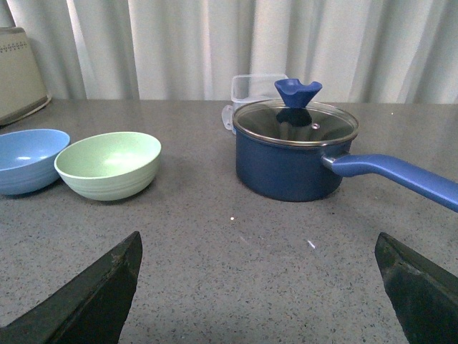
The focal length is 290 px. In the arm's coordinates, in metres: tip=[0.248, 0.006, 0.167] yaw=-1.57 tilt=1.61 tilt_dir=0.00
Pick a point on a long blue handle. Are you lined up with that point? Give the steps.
Long blue handle: at (431, 185)
Where the gripper would land if lowered vertically: below the image
Offset right in the image: about 0.164 m
Offset up in the image: about 0.132 m
Image right, in the arm's axes = (cos(yaw), sin(yaw)) = (cos(-1.57), sin(-1.57)) = (0.001, -1.000)
Image up, in the arm's axes = (-sin(yaw), cos(yaw)) = (1.000, 0.001)
Move = offset right * image right + offset up * image up = 0.164 * (0.001, -1.000) + 0.132 * (1.000, 0.001) = (0.132, -0.164) m
Target = tip + move = (0.248, 0.006) + (0.132, -0.164) = (0.380, -0.158) m
Length of the move = sqrt(0.132^2 + (-0.164)^2) = 0.211 m
Lined up (within 0.02 m)? 0.211 >= 0.02, so no
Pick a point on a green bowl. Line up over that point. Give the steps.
Green bowl: at (110, 166)
Where the gripper would land if lowered vertically: below the image
Offset right in the image: about -0.194 m
Offset up in the image: about 0.314 m
Image right, in the arm's axes = (cos(yaw), sin(yaw)) = (cos(-1.57), sin(-1.57)) = (0.001, -1.000)
Image up, in the arm's axes = (-sin(yaw), cos(yaw)) = (1.000, 0.001)
Move = offset right * image right + offset up * image up = -0.194 * (0.001, -1.000) + 0.314 * (1.000, 0.001) = (0.314, 0.194) m
Target = tip + move = (0.248, 0.006) + (0.314, 0.194) = (0.562, 0.200) m
Length of the move = sqrt(0.314^2 + 0.194^2) = 0.369 m
Lined up already (within 0.02 m)? 0.369 >= 0.02, so no
